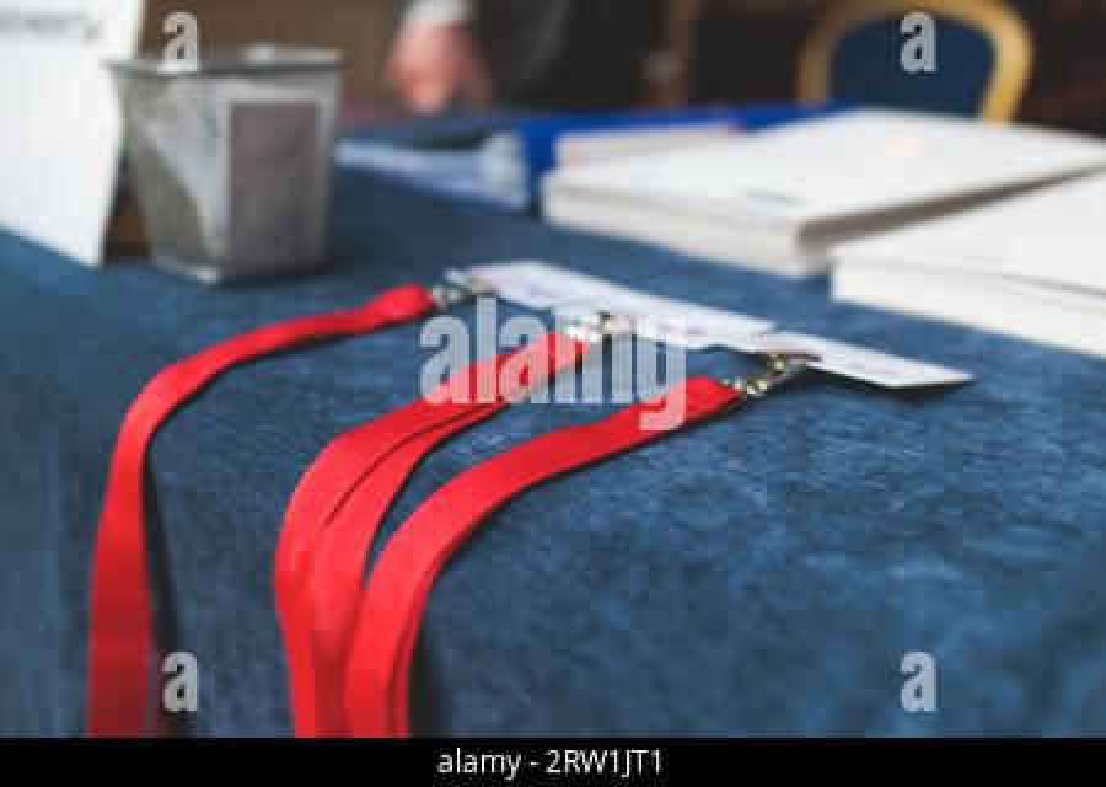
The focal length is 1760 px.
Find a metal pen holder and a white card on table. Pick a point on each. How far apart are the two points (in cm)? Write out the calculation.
Metal pen holder: at (234, 158), depth: about 75.2 cm
White card on table: at (858, 362), depth: about 65.6 cm
Difference in the image plane: about 26.5 cm
Depth difference = 75.2 - 65.6 = 9.6 cm
Total distance = sqrt(difference in the image plane^2 + depth difference^2) = sqrt(26.5^2 + 9.6^2) = 28.2 cm
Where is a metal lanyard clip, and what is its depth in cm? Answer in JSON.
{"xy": [772, 372], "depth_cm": 64.4}
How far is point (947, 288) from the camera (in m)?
0.736
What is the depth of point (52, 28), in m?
0.852
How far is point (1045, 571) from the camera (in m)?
0.509
